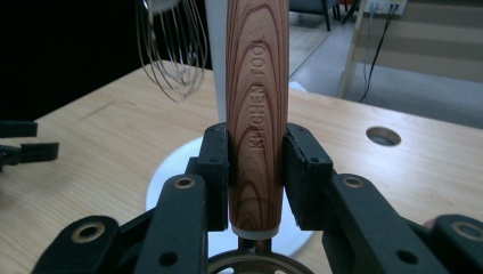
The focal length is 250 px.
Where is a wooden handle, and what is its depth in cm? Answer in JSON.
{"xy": [256, 37], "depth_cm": 8.4}
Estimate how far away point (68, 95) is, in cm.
111.7
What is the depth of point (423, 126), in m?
0.400
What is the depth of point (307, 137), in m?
0.090
